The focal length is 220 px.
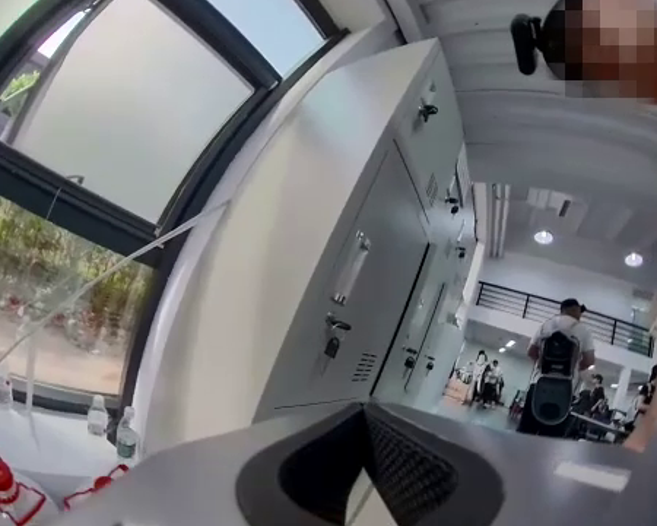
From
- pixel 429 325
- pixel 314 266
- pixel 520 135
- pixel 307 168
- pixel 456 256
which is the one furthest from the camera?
pixel 520 135

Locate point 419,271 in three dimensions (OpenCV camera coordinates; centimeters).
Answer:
(22.8, 1.6, 52.4)

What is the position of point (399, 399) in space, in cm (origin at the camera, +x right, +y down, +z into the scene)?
(22.5, 45.0, 61.2)

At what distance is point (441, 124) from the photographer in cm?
49.4

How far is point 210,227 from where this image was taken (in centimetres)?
59.2

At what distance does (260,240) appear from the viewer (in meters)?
0.38

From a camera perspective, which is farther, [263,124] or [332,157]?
[263,124]

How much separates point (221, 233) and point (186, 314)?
20.5 centimetres

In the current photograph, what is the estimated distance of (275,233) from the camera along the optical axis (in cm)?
35.9

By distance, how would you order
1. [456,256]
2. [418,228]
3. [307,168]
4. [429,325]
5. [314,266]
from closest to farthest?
[314,266] → [307,168] → [418,228] → [429,325] → [456,256]

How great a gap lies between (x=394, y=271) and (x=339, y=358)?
204 millimetres

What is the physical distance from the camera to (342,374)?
34.9 centimetres

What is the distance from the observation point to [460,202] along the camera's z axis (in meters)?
0.74

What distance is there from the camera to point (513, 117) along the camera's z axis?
1.22 m

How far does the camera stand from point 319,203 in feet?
1.06

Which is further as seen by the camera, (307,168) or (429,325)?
(429,325)

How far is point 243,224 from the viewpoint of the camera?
45.6cm

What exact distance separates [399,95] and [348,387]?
552 millimetres

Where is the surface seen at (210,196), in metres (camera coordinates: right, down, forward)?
(-0.414, -0.240, 0.753)

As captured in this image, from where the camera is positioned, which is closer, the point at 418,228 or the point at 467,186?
the point at 418,228

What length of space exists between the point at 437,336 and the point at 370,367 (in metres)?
0.56

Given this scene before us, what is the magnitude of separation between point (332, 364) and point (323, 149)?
375 millimetres

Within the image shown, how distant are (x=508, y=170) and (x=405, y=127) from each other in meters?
1.70
